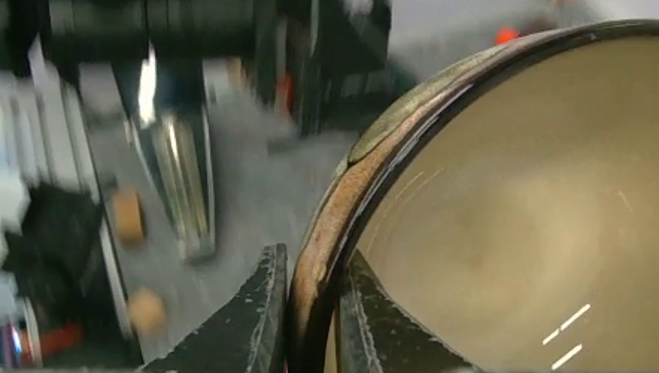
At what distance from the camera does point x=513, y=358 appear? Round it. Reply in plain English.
In camera coordinates, point x=513, y=358 has a depth of 18 centimetres.
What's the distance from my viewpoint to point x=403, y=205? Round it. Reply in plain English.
From where the picture was taken, point x=403, y=205 is about 17 centimetres away.
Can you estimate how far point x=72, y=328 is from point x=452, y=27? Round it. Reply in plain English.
The distance of point x=452, y=27 from point x=72, y=328 is about 63 centimetres.
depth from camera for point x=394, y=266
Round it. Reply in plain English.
From the lens, point x=394, y=266 is about 17 centimetres away.
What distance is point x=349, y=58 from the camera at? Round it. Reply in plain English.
The distance from the camera to point x=349, y=58 comes out to 34 centimetres.
